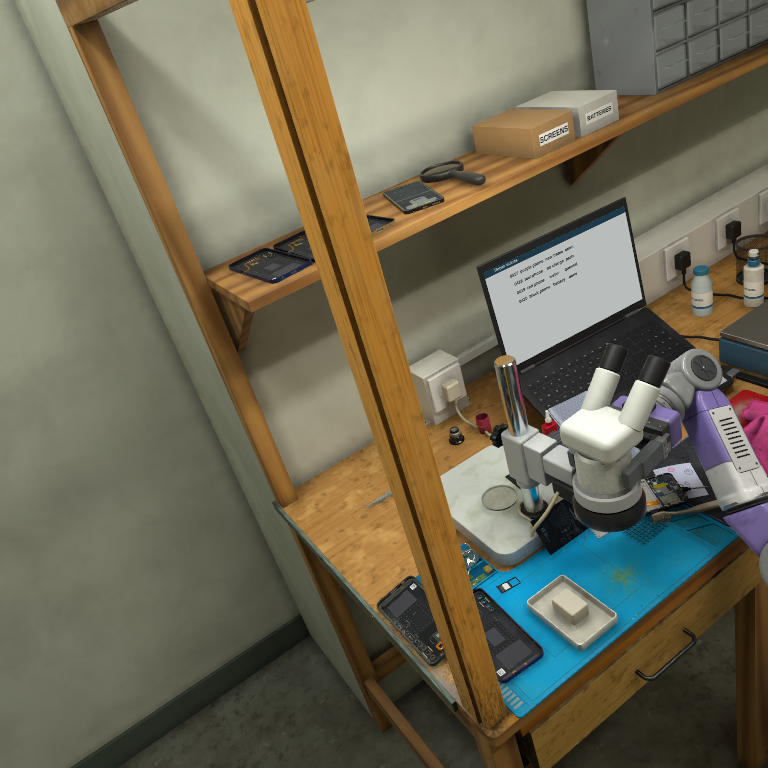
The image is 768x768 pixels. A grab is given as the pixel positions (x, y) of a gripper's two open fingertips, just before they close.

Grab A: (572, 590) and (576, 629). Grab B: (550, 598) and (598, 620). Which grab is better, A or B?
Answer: B

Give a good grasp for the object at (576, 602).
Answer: [[548, 596], [593, 630]]

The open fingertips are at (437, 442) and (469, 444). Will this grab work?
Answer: No

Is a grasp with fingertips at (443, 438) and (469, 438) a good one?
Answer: Yes

